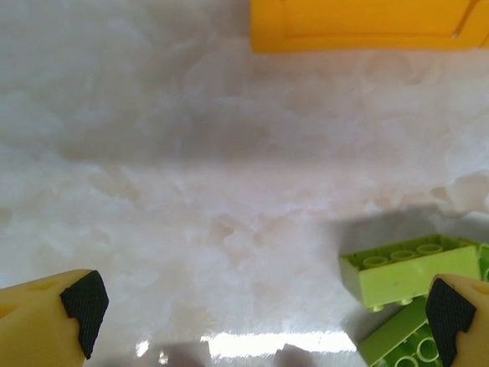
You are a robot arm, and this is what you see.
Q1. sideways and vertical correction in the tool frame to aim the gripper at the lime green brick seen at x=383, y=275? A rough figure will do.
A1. right: 2 inches and down: 2 inches

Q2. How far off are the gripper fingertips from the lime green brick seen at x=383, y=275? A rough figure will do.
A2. 4 inches

